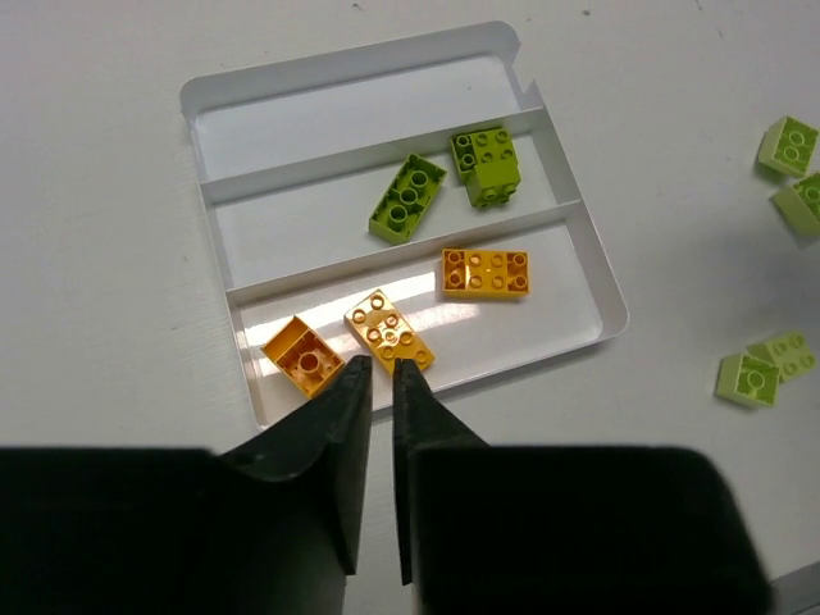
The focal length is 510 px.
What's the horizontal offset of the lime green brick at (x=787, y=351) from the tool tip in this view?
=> Right: 11.7 inches.
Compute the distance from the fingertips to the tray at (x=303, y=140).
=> 11.6 inches.
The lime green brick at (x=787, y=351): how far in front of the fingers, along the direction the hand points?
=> 5.3 inches.
